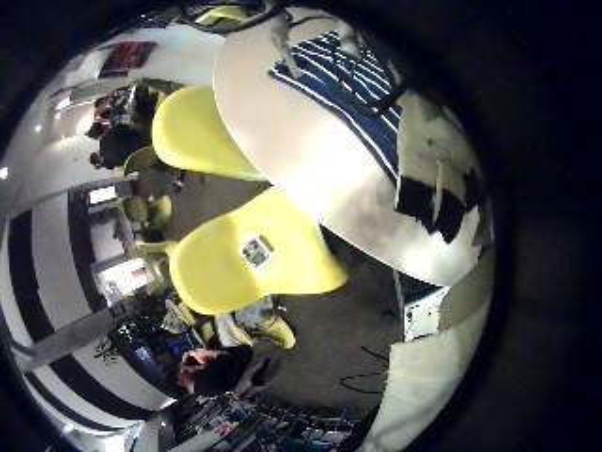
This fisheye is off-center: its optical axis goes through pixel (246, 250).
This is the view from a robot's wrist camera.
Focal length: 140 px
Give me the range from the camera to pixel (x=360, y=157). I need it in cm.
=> 13.3 cm
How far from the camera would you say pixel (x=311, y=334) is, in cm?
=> 118.6 cm
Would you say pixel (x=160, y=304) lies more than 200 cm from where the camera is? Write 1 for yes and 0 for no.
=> 1
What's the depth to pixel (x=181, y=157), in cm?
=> 34.5 cm
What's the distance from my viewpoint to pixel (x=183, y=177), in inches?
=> 70.7 in
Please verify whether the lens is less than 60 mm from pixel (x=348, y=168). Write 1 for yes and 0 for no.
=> 0
